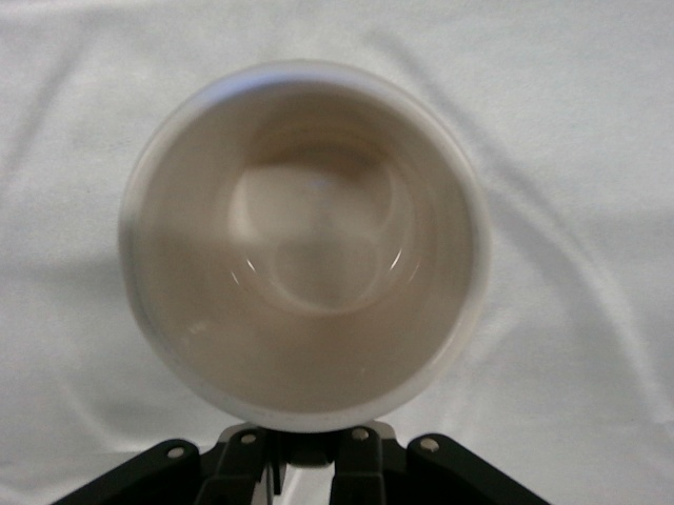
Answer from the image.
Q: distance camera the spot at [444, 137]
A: roughly 20.1 centimeters
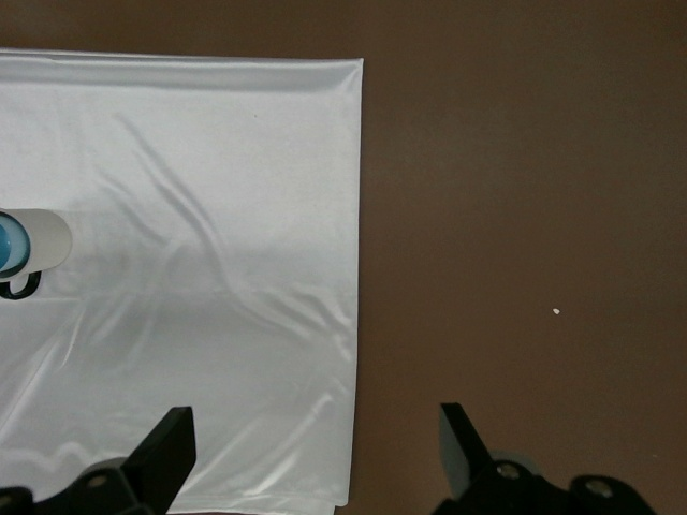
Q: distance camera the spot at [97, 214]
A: roughly 60.0 centimeters
